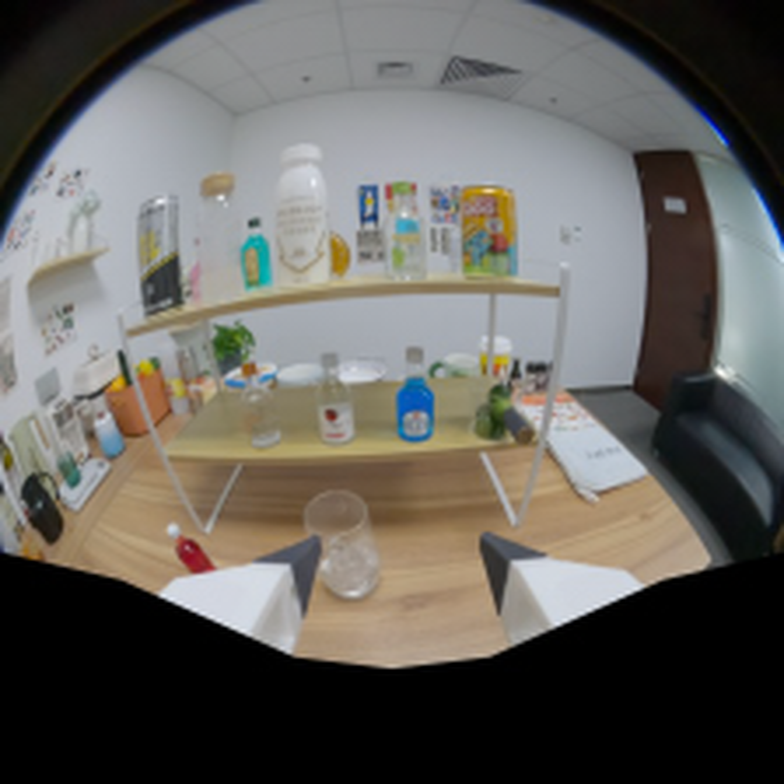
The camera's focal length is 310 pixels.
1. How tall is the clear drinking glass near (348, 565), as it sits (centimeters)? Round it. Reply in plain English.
I'd say 13 cm.
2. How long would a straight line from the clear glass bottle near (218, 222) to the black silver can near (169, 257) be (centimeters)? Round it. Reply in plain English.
Looks like 7 cm.
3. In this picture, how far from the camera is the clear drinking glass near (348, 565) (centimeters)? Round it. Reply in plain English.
The clear drinking glass near (348, 565) sits about 26 cm away.
